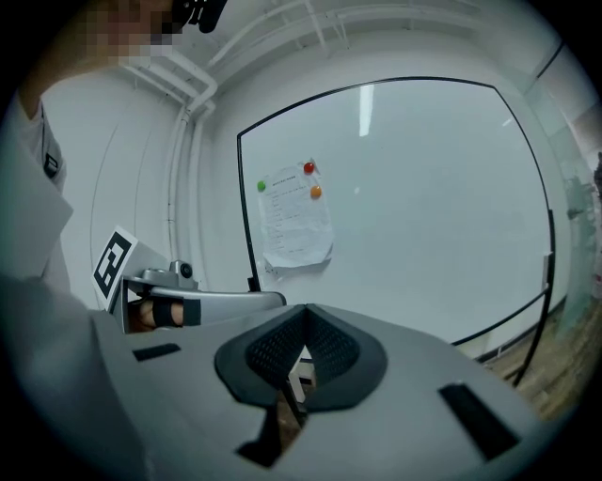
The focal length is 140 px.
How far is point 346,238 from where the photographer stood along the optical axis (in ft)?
1.171

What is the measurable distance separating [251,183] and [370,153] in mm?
383

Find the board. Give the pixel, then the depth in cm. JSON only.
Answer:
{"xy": [424, 207], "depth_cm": 29.2}

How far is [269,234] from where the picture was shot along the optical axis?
428 millimetres

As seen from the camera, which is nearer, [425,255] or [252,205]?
[425,255]

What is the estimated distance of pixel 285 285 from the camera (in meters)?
0.415

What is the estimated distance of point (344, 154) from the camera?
0.356 meters

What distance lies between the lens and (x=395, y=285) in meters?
0.317

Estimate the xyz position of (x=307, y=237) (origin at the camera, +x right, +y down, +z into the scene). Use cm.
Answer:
(1.2, 0.1, 38.7)

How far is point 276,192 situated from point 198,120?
5.832 ft

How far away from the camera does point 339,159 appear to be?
362 mm

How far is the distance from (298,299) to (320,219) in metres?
0.242

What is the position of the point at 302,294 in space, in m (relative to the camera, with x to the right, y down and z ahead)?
(-0.001, 0.169, 0.398)

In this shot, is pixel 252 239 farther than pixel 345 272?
Yes

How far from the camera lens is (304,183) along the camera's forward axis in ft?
1.291

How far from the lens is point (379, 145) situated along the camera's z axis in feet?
1.065

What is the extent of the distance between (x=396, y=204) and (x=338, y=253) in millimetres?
197
